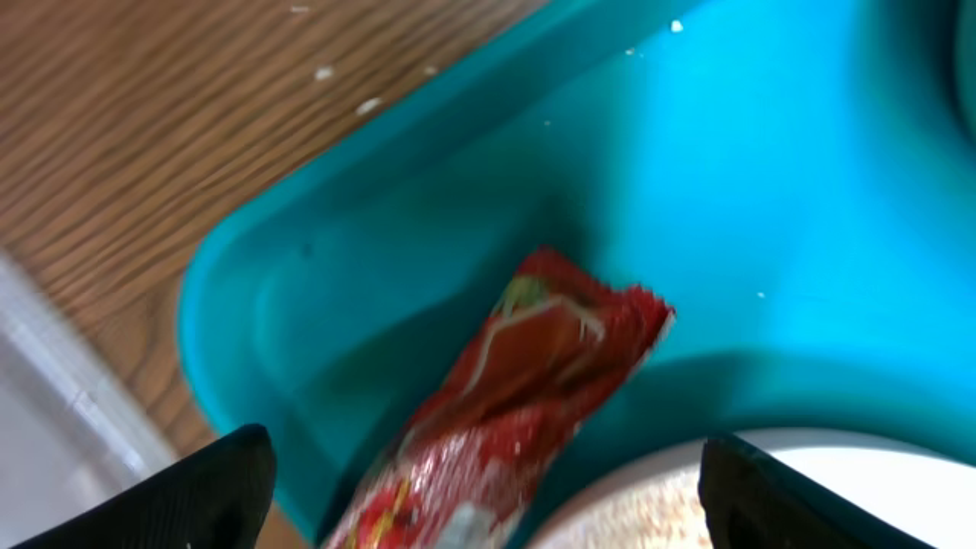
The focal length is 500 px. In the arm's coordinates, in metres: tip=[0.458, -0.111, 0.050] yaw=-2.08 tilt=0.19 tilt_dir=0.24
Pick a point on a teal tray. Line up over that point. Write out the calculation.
Teal tray: pixel (734, 154)
Where the gripper would land: (498, 388)
Gap right in the image ≈ 0.054 m
Gap up in the image ≈ 0.054 m
Image right, in the arm's axes = (cos(yaw), sin(yaw)) = (cos(-2.08), sin(-2.08)) = (-0.487, -0.873)
Image up, in the arm's axes = (-sin(yaw), cos(yaw)) = (0.873, -0.487)
Move = gap right · image right + gap up · image up = 0.054 · (-0.487, -0.873) + 0.054 · (0.873, -0.487) = (0.021, -0.073) m
Goal = tip + move = (0.458, -0.111) + (0.021, -0.073) = (0.479, -0.184) m
Length of the move = √(0.021² + (-0.073)²) = 0.076 m
Lined up to begin with (within 0.02 m)? 0.076 ≥ 0.02, so no
